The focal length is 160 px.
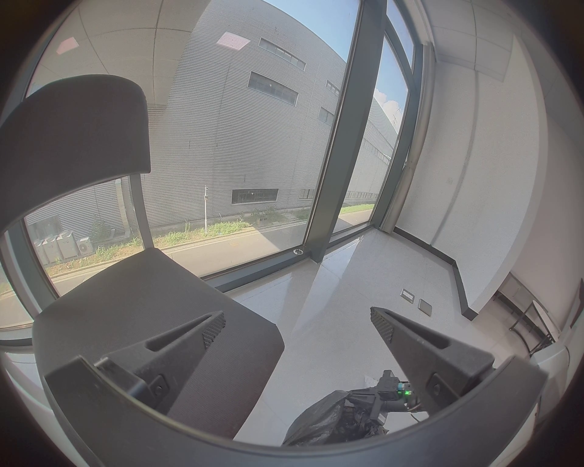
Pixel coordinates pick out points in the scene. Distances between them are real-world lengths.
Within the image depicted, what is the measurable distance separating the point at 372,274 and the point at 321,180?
2.652ft

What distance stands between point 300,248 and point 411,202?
1.921 meters

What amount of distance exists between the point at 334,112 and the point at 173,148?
0.844 m

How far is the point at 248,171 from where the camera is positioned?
0.612m

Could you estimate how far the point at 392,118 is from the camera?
126.8cm

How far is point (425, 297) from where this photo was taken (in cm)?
96.7

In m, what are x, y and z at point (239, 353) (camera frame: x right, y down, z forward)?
(-0.067, 0.151, 0.164)

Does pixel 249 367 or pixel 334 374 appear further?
pixel 334 374

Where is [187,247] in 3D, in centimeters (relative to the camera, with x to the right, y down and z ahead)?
(-43.7, 5.5, 57.8)

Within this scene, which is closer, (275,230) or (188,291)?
(188,291)

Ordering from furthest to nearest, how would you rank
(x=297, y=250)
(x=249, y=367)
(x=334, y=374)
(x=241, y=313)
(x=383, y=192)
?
(x=383, y=192)
(x=297, y=250)
(x=334, y=374)
(x=241, y=313)
(x=249, y=367)

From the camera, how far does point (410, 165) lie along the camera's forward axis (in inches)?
64.38

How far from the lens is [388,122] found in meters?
1.241

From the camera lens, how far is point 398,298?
923 mm

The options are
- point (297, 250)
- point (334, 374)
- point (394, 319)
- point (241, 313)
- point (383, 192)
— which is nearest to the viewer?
point (394, 319)

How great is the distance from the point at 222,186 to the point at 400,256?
1.786m

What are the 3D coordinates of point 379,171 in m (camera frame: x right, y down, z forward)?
(1.005, -0.723, 1.606)

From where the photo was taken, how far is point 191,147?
41.9 centimetres

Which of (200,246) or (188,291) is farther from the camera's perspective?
(200,246)

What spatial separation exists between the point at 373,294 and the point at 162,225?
3.908ft

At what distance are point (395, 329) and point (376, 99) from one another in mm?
1566

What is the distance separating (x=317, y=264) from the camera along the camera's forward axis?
43.26 inches

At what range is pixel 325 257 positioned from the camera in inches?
47.00
